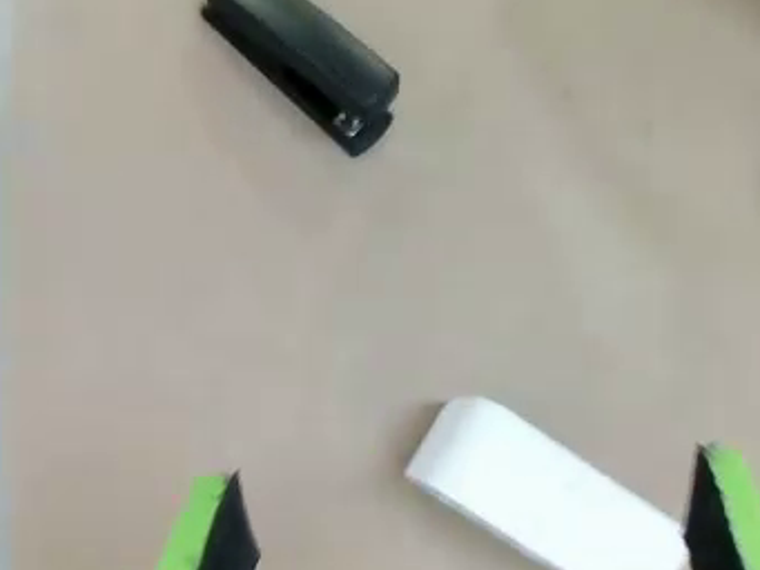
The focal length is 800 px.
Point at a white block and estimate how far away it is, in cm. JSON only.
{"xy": [549, 506], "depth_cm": 34.6}
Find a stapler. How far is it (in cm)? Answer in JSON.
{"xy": [304, 56], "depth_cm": 38.8}
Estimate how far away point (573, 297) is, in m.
0.451
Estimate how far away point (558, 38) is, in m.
0.485
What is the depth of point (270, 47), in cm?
39.8
